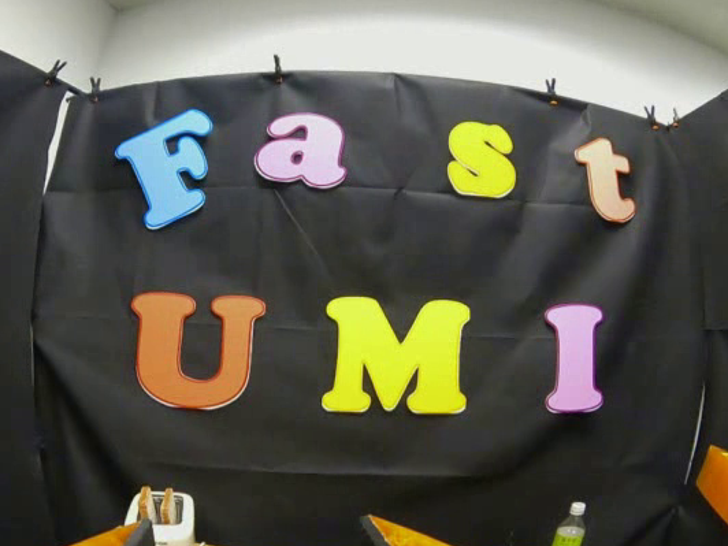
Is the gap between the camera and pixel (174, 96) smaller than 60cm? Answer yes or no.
No.
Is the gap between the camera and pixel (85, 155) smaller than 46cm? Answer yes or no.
No.
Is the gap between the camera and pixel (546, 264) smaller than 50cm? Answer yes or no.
No.
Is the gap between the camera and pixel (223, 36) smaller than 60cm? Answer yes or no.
No.
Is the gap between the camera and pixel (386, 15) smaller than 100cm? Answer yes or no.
No.
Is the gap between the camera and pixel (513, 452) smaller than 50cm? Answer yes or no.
No.
